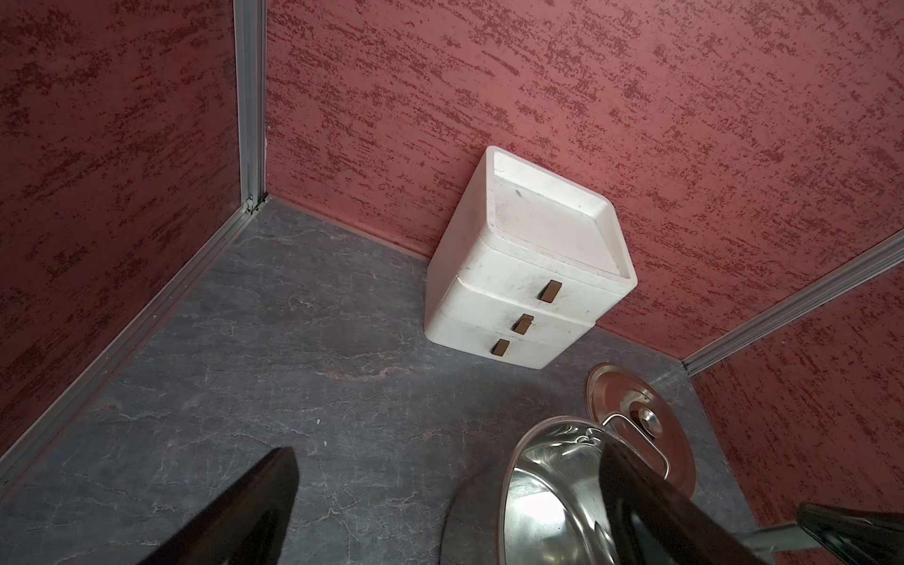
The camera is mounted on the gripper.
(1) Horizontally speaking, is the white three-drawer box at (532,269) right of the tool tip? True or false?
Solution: true
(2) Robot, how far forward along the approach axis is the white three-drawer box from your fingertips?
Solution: 35.4 cm
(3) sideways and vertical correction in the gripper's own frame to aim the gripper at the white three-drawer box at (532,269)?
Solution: right 12.1 cm, down 10.6 cm
